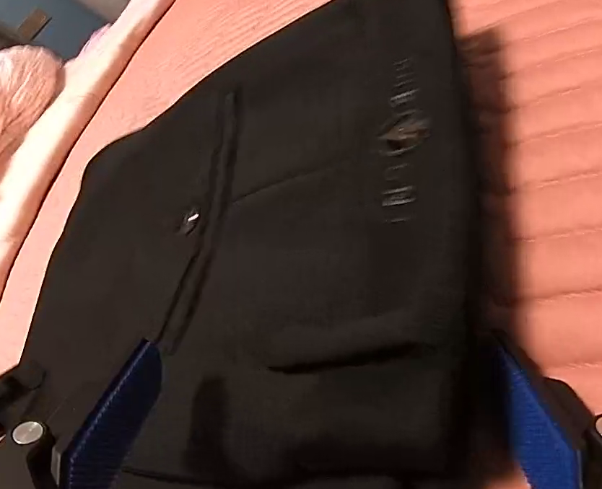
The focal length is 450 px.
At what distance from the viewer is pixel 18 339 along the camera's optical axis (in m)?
0.427

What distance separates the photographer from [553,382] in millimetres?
85

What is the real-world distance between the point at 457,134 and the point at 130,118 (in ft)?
1.630

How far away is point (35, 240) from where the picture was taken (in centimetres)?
57.6

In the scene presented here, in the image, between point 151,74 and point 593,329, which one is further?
point 151,74

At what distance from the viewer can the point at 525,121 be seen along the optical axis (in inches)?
5.62

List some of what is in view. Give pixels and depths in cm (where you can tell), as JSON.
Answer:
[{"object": "small metal button", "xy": [190, 219]}, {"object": "faint tone-on-tone logo", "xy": [405, 135], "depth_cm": 13.8}]

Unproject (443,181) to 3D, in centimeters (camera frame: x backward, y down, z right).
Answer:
(-12.0, -1.7, 4.0)

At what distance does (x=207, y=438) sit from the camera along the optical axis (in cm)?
13.2

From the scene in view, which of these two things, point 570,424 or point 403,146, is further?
point 403,146

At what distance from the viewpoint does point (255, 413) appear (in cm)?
12.6

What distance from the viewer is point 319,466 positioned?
109 millimetres

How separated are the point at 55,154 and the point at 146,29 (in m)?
0.364

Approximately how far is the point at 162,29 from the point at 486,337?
0.866m

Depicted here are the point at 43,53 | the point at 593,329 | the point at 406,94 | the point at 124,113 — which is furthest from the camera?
the point at 43,53

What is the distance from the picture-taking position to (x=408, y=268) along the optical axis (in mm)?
115

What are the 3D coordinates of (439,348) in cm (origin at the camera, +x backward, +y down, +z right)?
(-9.9, 2.5, 3.2)

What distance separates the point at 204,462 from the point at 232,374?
31 mm
